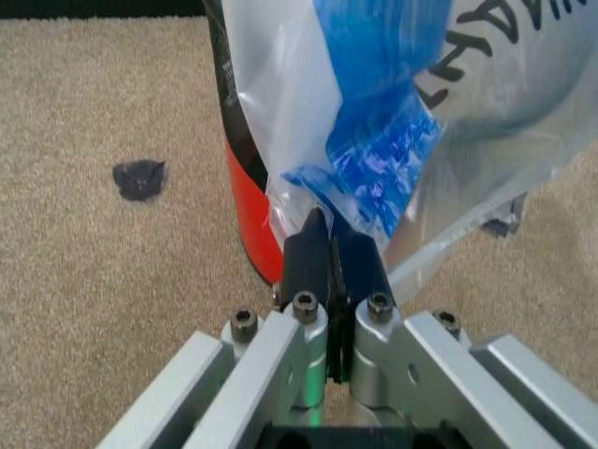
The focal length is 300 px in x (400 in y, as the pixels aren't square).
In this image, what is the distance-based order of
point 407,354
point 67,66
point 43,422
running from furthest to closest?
point 67,66 → point 43,422 → point 407,354

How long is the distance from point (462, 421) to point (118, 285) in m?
0.359

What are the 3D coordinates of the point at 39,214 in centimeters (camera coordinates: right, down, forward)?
(-29.9, -1.1, 34.9)

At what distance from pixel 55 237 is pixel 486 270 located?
0.540 metres

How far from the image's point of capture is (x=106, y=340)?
0.313m

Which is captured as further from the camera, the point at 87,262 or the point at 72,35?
the point at 72,35

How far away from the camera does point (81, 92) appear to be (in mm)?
416

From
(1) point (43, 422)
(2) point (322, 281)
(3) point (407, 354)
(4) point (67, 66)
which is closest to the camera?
(3) point (407, 354)

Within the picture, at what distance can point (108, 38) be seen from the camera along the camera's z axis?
1.489 feet

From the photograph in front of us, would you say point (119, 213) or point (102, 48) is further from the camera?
point (102, 48)

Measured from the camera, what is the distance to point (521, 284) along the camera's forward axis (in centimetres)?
41.3

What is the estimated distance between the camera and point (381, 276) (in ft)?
0.334

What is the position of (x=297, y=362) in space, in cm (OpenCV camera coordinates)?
(0.0, 2.7, 8.0)

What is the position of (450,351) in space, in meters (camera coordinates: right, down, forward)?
(0.035, 0.021, 0.068)

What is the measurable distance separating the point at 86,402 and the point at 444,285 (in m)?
0.416

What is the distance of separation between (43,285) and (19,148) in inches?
5.91

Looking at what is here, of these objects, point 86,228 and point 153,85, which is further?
point 153,85

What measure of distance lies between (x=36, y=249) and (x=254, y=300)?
0.245m

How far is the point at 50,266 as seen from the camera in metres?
0.330

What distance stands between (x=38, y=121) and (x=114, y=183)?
125 mm

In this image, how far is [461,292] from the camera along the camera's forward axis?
1.299 ft

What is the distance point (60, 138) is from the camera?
1.270ft

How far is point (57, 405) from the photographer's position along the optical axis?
0.942ft
